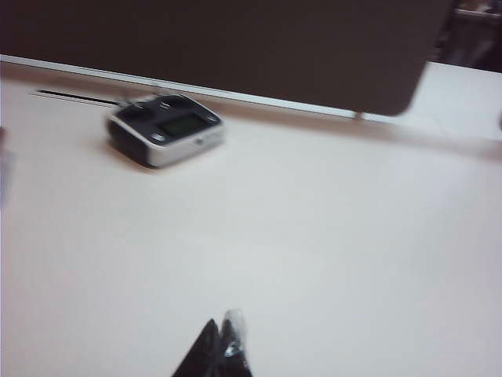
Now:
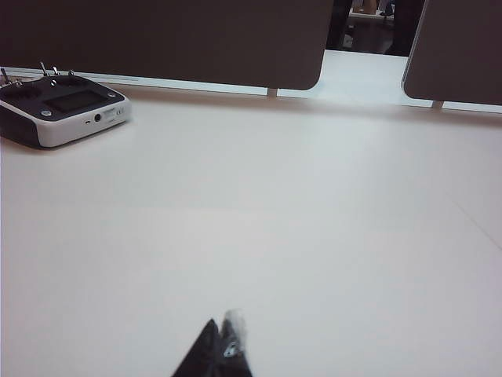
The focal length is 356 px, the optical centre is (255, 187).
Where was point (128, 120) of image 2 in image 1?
[222, 142]
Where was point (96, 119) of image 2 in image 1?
[199, 144]
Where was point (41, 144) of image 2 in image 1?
[151, 163]
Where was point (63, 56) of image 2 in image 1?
[168, 68]
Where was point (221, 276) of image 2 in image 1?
[302, 327]
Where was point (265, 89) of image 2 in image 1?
[352, 112]
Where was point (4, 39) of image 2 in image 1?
[119, 49]
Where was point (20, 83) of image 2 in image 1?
[138, 105]
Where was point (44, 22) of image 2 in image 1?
[156, 38]
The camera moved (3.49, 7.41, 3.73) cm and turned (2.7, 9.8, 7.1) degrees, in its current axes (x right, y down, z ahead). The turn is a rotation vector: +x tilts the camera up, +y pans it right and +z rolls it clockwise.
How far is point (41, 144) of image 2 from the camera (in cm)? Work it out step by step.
In image 1: (151, 163)
Lens distortion: small
With the camera's turn undone = (151, 163) rotated by (-2.7, -9.8, -7.1) degrees = (80, 197)
Shift in y = 197 - 144 = 53 px
Pixels from centre = 197 - 187 = 10 px
Depth = (focal length * move down - pixels from centre * move ahead) / shift = (356 * 7.41 - 10 * 3.73) / 53 = (2637.96 - 37.3) / 53 = 2600.66 / 53 = 49.1 cm
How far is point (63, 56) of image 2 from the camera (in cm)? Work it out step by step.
In image 1: (168, 68)
Lens distortion: small
With the camera's turn undone = (168, 68) rotated by (-2.7, -9.8, -7.1) degrees = (88, 96)
Shift in y = 96 - 56 = 40 px
Pixels from centre = 96 - 187 = -91 px
Depth = (focal length * move down - pixels from centre * move ahead) / shift = (356 * 7.41 - (-91) * 3.73) / 40 = (2637.96 - (-339.43)) / 40 = 2977.39 / 40 = 74.4 cm
